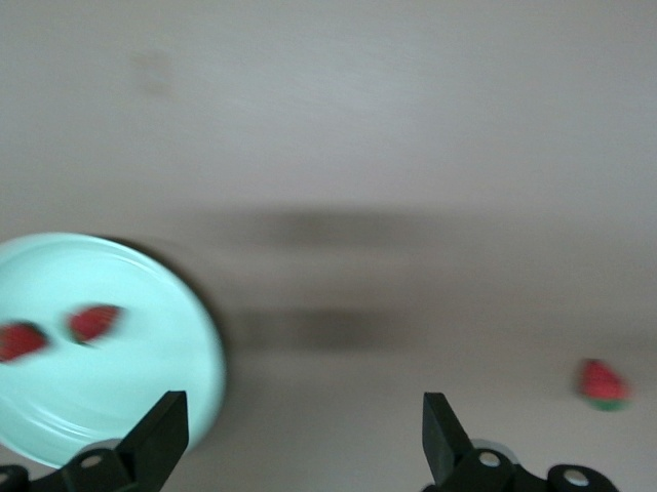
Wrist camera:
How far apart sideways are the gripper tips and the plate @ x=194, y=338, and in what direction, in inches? 3.8 inches to the left
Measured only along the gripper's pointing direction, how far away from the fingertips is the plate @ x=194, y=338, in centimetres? 14.2 centimetres
